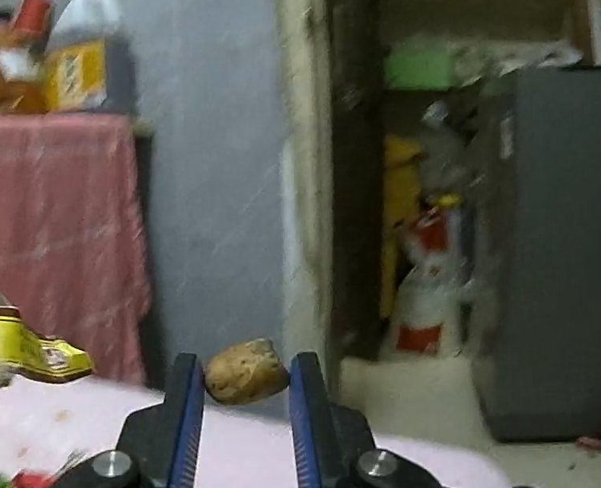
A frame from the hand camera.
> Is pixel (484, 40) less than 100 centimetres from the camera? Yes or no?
no
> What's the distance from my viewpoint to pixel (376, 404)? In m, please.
About 1.291 metres.
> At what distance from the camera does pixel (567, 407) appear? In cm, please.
99.0 centimetres from the camera.
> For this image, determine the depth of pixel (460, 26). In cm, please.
I'd estimate 171.0 centimetres.
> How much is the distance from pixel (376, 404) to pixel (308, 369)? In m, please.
Looks like 1.266 metres.
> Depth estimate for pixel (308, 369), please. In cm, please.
Maybe 11.2 centimetres.
